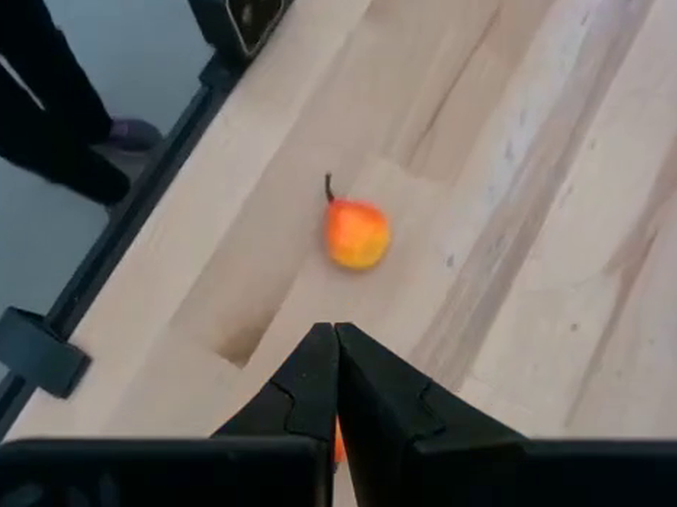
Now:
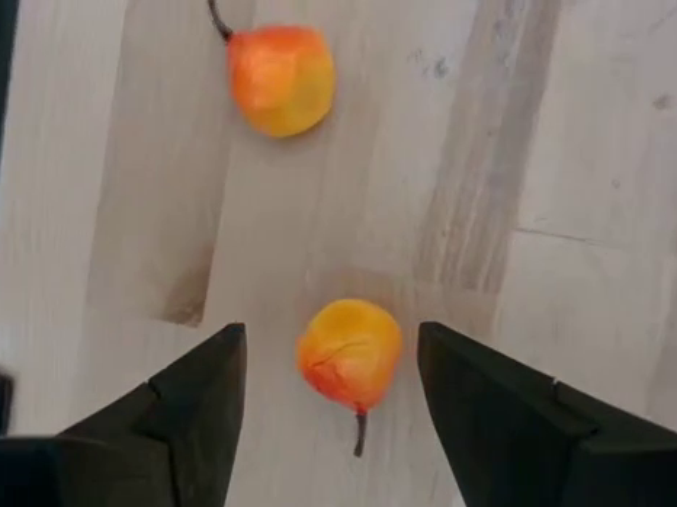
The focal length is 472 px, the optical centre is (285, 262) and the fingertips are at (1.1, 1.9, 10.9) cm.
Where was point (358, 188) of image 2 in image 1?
[380, 313]
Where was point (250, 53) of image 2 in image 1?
[344, 213]
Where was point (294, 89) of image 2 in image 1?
[364, 241]
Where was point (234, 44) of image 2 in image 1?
[335, 205]
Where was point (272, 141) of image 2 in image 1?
[337, 266]
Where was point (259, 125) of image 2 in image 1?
[337, 254]
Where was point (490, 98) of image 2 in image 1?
[475, 288]
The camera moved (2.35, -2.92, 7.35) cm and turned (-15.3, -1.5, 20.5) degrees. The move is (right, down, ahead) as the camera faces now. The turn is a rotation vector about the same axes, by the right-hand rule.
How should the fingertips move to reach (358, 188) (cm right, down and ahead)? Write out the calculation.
Match in image 1: (380, 313)
Lens distortion: small
Corrected for the turn = (380, 313) rotated by (15.3, 1.5, -20.5) degrees = (384, 149)
Parallax in y = 149 - 188 = -39 px
Pixels from centre = 149 - 262 = -113 px
Depth = (focal length * move down - pixels from centre * move ahead) / parallax = (472 * (-2.92) - (-113) * 7.35) / (-39) = (-1378.24 - (-830.55)) / (-39) = -547.69 / (-39) = 14.0 cm
Right of the camera = (x - centre x) * depth / focal length = (358 - 285) * 14.0 / 472 = 2.2 cm
Down from the camera = (y - centre y) * depth / focal length = (188 - 262) * 14.0 / 472 = -2.2 cm
From the fingertips = (right, down, depth) - fingertips = (2.2, -2.2, 14.0) - (1.1, 1.9, 10.9) = (1.1, -4.1, 3.1) cm
If I closed now, would that point be between the fingertips? no
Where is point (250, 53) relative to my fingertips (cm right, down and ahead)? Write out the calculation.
Match in image 1: (344, 213)
Lens distortion: small
Corrected for the turn = (344, 213) rotated by (15.3, 1.5, -20.5) degrees = (315, 59)
Parallax in x = 315 - 250 = 65 px
Pixels from centre = 315 - 285 = 30 px
Depth = (focal length * move right - pixels from centre * move ahead) / parallax = (472 * 2.35 - 30 * 7.35) / 65 = (1109.2 - 220.5) / 65 = 888.7 / 65 = 13.7 cm
Right of the camera = (x - centre x) * depth / focal length = (250 - 285) * 13.7 / 472 = -1.0 cm
Down from the camera = (y - centre y) * depth / focal length = (53 - 262) * 13.7 / 472 = -6.1 cm
From the fingertips = (right, down, depth) - fingertips = (-1.0, -6.1, 13.7) - (1.1, 1.9, 10.9) = (-2.1, -8.0, 2.8) cm
If I closed now, would that point be between the fingertips? no
